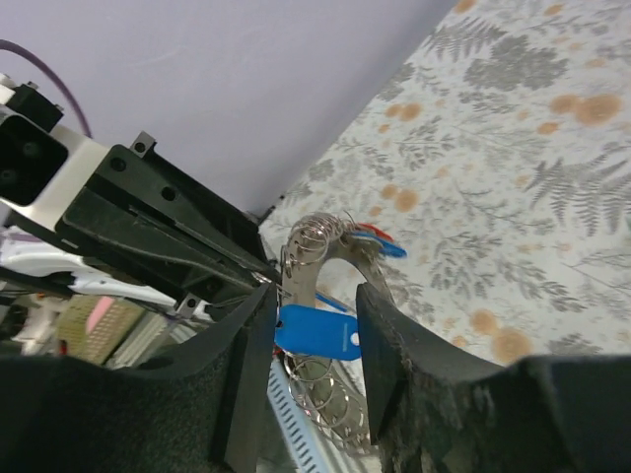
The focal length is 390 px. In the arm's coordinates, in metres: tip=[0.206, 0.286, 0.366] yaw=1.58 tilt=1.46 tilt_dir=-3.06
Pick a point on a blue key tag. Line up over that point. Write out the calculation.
Blue key tag: pixel (314, 332)
Spot straight below the gripper: (530, 408)
Error right in the picture ~ -0.017 m
Error up in the picture ~ -0.009 m, ignoring height (the point only appears above the landing spot because of the viewpoint)
Picture right, in the arm's axes = (cos(yaw), sin(yaw)) = (cos(1.58), sin(1.58)) = (-0.009, 1.000)
Picture up, in the arm's axes = (-sin(yaw), cos(yaw)) = (-1.000, -0.009)
Move = error right * picture right + error up * picture up = -0.017 * (-0.009, 1.000) + (-0.009) * (-1.000, -0.009) = (0.009, -0.017) m
New position = tip + move = (0.206, 0.286) + (0.009, -0.017) = (0.215, 0.269) m
Distance to move = sqrt(0.009**2 + (-0.017)**2) = 0.019 m
Lined up to begin with (within 0.02 m)? 0.019 < 0.02, so yes
